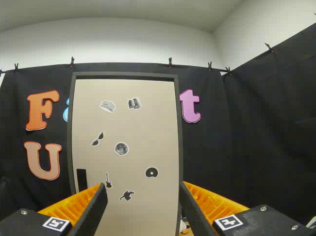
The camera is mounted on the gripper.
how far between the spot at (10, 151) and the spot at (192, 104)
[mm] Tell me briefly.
The Euclidean distance from the spot at (10, 151) to the spot at (192, 104) measures 1659 millimetres.
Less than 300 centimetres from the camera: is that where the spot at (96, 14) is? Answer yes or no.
yes
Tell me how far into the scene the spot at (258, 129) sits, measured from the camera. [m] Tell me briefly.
The range from the camera to the spot at (258, 129) is 1.184 metres.
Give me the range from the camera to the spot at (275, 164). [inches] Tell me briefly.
Along the camera's viewing axis, the spot at (275, 164) is 37.9 inches out.
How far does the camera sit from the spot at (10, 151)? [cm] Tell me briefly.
In this image, the depth of the spot at (10, 151) is roughly 87.4 centimetres.
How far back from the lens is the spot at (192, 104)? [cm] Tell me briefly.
Relative to the camera, the spot at (192, 104) sits at a depth of 133.4 centimetres.
